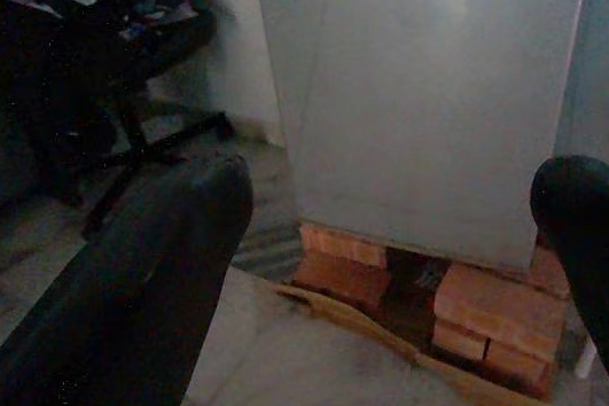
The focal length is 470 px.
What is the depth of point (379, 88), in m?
0.749
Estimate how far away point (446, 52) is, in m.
0.664
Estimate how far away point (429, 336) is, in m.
0.934
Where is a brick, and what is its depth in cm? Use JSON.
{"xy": [451, 337], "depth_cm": 84.5}
